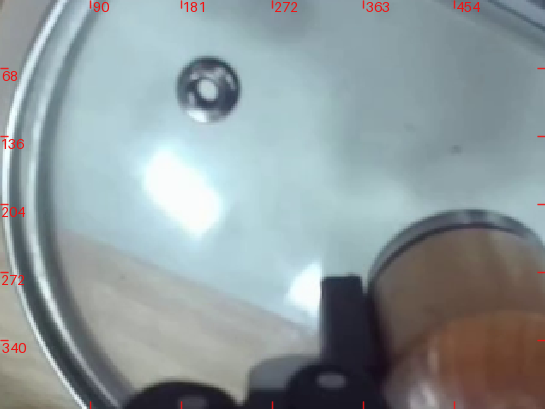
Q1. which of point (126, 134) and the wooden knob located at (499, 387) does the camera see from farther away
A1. point (126, 134)

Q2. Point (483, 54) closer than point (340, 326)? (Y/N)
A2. N

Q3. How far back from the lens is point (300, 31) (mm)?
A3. ~180 mm

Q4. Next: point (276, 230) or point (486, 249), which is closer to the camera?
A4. point (486, 249)

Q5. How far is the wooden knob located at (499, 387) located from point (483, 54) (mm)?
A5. ~76 mm

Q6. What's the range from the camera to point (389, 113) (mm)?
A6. ~187 mm

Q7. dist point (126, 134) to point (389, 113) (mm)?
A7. ~53 mm

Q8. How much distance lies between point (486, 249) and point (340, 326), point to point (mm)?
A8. ~28 mm

